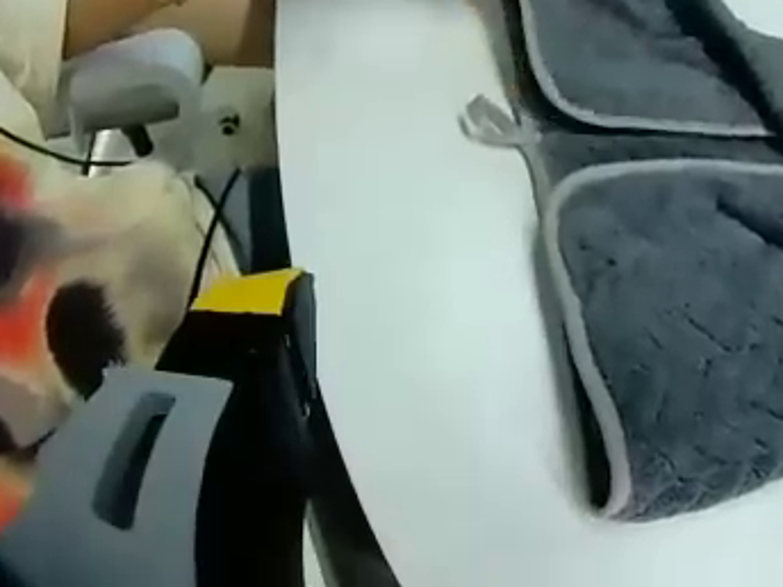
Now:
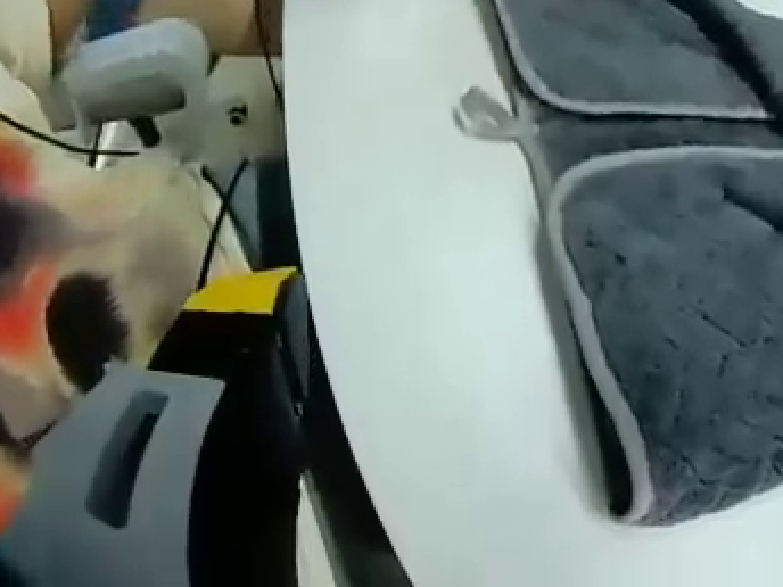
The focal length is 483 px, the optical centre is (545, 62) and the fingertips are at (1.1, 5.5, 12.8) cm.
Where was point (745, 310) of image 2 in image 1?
[732, 317]
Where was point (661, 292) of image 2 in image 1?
[649, 295]
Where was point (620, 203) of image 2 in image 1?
[616, 210]
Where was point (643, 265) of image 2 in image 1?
[633, 268]
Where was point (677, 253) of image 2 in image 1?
[667, 258]
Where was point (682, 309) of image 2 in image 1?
[669, 312]
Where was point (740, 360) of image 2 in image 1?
[725, 365]
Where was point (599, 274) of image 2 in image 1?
[590, 275]
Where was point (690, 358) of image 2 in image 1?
[675, 359]
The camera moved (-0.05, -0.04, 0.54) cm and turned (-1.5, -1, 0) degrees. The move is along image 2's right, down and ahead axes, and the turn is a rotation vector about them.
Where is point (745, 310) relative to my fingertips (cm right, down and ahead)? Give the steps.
In image 1: (732, 317)
Lens distortion: too large to triangulate
Depth ≈ 16.6 cm
Right of the camera ≈ 8.2 cm
Down from the camera ≈ 10.1 cm
From the fingertips = (right, down, depth) − fingertips = (8.2, 10.1, 16.6) − (1.1, 5.5, 12.8) = (7.1, 4.6, 3.8) cm
Would closing now pinch that exact spot? no
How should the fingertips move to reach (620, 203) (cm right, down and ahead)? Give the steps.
In image 1: (616, 210)
Lens distortion: small
Corrected for the turn = (616, 210) rotated by (1.5, 1, 0) degrees = (624, 197)
Disparity in y = 197 − 203 = -6 px, too small to triangulate
Depth ≈ 20.7 cm
Right of the camera ≈ 3.3 cm
Down from the camera ≈ 6.3 cm
From the fingertips = (right, down, depth) − fingertips = (3.3, 6.3, 20.7) − (1.1, 5.5, 12.8) = (2.2, 0.8, 7.9) cm
Would closing now pinch that exact spot? no
